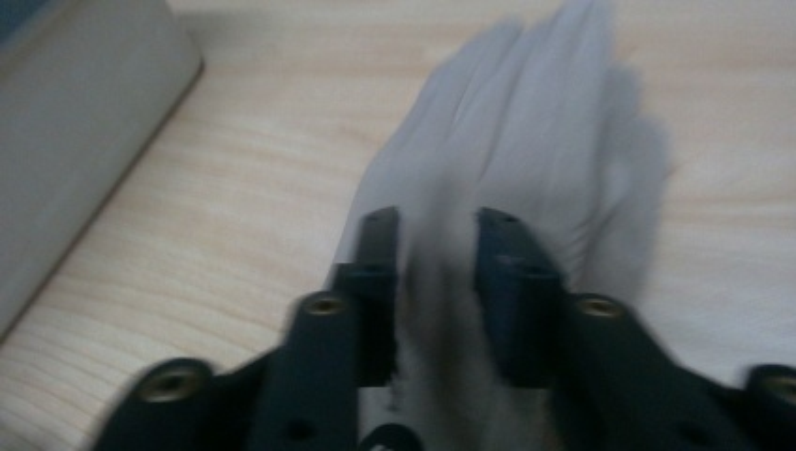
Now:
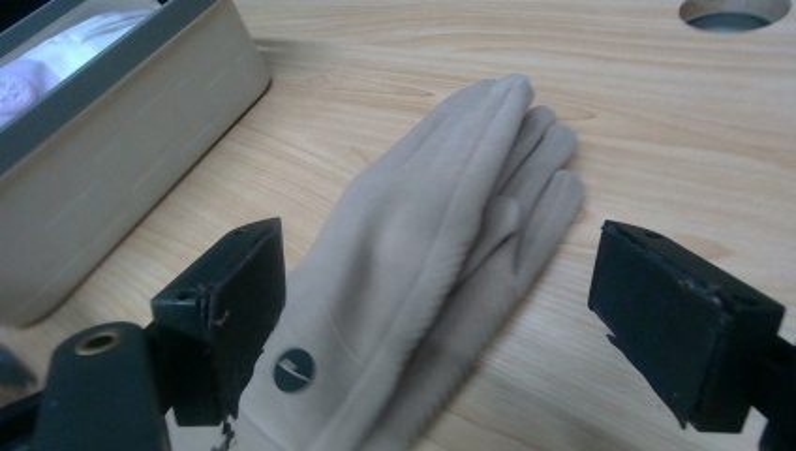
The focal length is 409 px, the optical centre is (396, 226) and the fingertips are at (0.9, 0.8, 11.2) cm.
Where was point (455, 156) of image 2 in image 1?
[540, 109]
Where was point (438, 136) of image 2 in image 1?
[486, 89]
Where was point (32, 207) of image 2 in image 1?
out of view
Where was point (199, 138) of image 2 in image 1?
[123, 141]
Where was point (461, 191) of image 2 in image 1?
[562, 155]
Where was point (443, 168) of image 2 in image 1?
[529, 126]
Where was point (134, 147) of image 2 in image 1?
[28, 164]
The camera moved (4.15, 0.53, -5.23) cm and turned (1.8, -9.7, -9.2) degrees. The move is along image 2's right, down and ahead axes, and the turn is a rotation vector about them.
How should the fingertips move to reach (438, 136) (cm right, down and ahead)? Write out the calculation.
In image 1: (486, 89)
Lens distortion: small
Corrected for the turn = (486, 89) rotated by (-1.8, 9.7, 9.2) degrees = (582, 118)
Parallax in x = 582 − 438 = 144 px
Pixels from centre = 582 − 396 = 186 px
Depth = (focal length × move right − pixels from centre × move ahead) / parallax = (409 × 4.15 − 186 × (-5.23)) / 144 = (1697.35 − (-972.78)) / 144 = 2670.13 / 144 = 18.5 cm
Right of the camera = (x − centre x) × depth / focal length = (438 − 396) × 18.5 / 409 = 1.9 cm
Down from the camera = (y − centre y) × depth / focal length = (136 − 226) × 18.5 / 409 = -4.1 cm
Offset = (right, down, depth) − fingertips = (1.9, -4.1, 18.5) − (0.9, 0.8, 11.2) = (1.0, -4.9, 7.3) cm
Between the fingers? no
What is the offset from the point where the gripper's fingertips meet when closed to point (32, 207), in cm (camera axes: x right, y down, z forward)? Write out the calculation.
In image 1: out of view, so can't triangulate
Estimated depth ≈ 21.6 cm
Right of the camera ≈ -19.4 cm
Down from the camera ≈ -1.0 cm
Offset = (right, down, depth) − fingertips = (-19.4, -1.0, 21.6) − (0.9, 0.8, 11.2) = (-20.3, -1.8, 10.4) cm
Between the fingers? no
